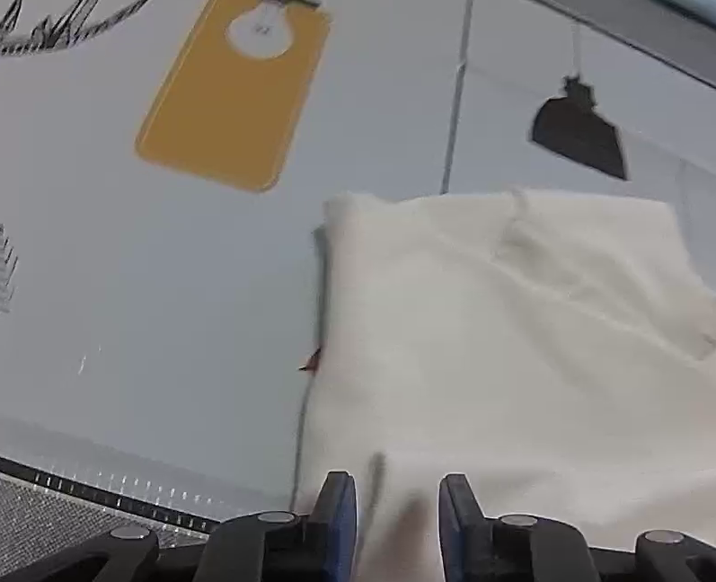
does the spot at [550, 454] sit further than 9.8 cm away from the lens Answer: yes
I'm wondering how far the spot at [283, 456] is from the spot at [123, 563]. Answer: Around 13.7 cm, point to point.
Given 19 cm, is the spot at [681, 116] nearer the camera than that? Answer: no
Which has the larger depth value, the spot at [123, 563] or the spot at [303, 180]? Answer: the spot at [303, 180]
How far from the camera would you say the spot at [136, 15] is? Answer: The camera is 28.4 cm from the spot at [136, 15].
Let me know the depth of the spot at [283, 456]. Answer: The spot at [283, 456] sits about 21.9 cm away.
